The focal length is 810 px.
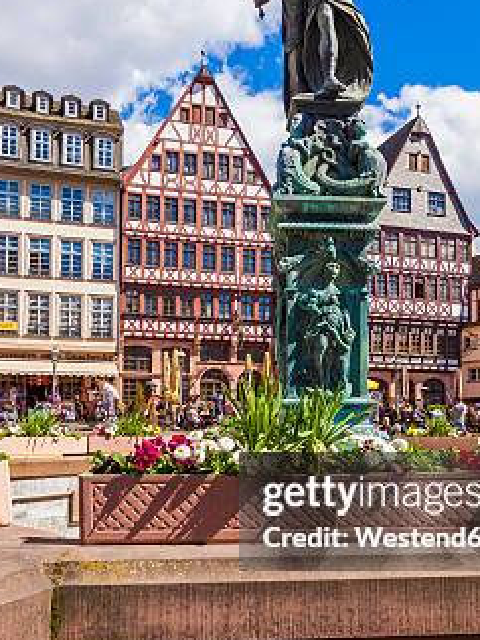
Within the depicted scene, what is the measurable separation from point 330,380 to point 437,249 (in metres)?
43.2

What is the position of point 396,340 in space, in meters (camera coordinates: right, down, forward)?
(9.18, 1.21, 47.39)

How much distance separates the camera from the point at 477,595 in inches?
122

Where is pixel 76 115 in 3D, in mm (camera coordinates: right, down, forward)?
(-9331, -11700, 46901)

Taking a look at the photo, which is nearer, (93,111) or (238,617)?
(238,617)

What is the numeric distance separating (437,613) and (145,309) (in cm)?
4272

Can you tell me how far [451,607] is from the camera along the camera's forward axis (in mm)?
3097

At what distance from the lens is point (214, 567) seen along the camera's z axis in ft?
10.6

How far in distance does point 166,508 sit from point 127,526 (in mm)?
183

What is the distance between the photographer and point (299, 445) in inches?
151

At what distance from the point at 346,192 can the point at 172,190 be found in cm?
3918

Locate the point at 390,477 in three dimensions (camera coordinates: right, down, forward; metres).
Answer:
(0.65, 0.68, 3.51)

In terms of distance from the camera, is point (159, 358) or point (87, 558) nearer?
point (87, 558)

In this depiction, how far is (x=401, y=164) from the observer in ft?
158

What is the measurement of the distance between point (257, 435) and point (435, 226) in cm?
4675

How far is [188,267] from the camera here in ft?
150

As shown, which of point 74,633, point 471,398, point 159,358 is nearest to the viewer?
point 74,633

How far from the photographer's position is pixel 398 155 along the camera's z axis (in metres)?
48.3

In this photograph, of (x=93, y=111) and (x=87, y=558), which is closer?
(x=87, y=558)

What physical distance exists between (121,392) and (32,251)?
9132 mm

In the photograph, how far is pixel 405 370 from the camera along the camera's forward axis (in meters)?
47.4

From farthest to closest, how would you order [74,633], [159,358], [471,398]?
[471,398] → [159,358] → [74,633]

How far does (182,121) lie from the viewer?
45.7 meters
